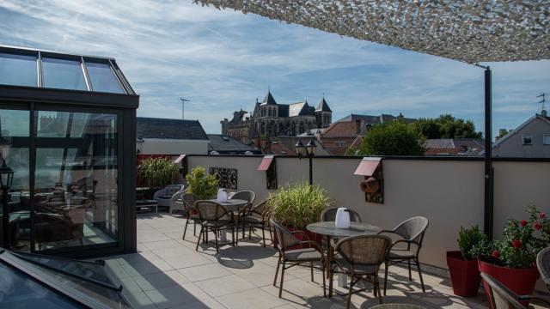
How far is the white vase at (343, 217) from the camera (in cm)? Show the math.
Edge pixels: (342, 207), (342, 228)
Real span ~ 24.4 cm
Apparent span = 228 - 207 = 21 px
Focal length ~ 390 px
Depth = focal length * real span / apparent span = 390 * 24.4 / 21 = 453.1 cm
